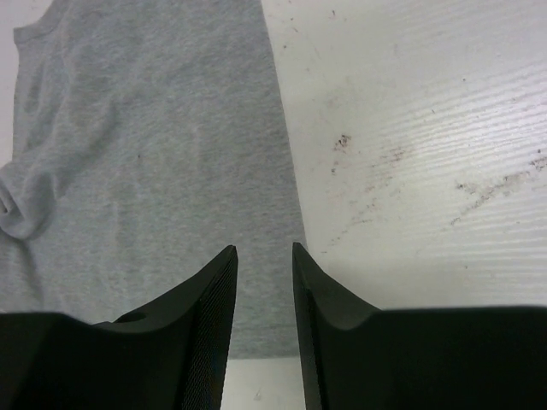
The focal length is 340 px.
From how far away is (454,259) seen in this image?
6.81 inches

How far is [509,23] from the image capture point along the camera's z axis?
6.46 inches

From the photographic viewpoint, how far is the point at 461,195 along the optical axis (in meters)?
0.17

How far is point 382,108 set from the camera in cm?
19.0

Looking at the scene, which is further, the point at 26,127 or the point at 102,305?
the point at 26,127

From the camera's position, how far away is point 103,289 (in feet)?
0.94

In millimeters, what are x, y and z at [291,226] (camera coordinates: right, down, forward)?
(10, 12, 212)

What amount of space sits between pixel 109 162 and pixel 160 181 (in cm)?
6.0

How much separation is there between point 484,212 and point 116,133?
0.27 metres

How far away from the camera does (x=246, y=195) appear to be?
0.23m

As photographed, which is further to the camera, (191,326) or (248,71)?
(248,71)

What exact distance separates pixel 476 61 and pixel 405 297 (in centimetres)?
12.8

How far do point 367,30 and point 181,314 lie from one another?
0.19 meters

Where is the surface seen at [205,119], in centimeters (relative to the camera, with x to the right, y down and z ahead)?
(-5.0, -6.4, 24.3)

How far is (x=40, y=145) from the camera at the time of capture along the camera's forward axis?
330mm

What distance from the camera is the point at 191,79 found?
250mm

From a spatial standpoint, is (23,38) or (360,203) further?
(23,38)

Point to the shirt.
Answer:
[144,129]
